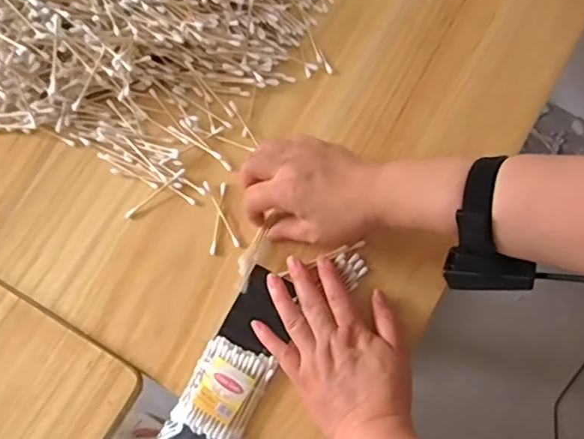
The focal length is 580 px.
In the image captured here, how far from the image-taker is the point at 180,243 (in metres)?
0.54

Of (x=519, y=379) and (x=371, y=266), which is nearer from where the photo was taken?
(x=371, y=266)

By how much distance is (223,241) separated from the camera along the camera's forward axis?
1.768ft

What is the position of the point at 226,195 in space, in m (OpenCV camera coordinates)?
(-0.061, -0.022, 0.550)

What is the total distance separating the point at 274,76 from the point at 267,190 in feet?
0.51

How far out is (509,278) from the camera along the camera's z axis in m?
0.44

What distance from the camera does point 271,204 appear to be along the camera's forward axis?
1.591 ft

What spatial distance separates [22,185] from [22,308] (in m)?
0.12

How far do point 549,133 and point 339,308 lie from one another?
2.678ft

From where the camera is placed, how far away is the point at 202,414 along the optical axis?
0.48 m

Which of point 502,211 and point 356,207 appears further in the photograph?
point 356,207

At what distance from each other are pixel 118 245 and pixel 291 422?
228 millimetres

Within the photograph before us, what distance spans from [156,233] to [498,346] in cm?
64.1

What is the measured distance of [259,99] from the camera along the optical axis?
58.0 centimetres

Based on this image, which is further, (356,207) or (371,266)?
(371,266)

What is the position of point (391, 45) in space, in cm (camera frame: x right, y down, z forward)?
(10.3, -17.7, 59.4)

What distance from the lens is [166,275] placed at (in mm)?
533

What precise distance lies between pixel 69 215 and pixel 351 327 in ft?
0.96

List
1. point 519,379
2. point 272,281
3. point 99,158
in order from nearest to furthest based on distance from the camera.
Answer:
point 272,281
point 99,158
point 519,379

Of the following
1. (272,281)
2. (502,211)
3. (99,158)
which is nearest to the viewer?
(502,211)

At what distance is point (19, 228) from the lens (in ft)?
1.84

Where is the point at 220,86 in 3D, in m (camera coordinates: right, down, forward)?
(-0.071, -0.132, 0.586)

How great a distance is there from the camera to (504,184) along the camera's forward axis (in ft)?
1.32
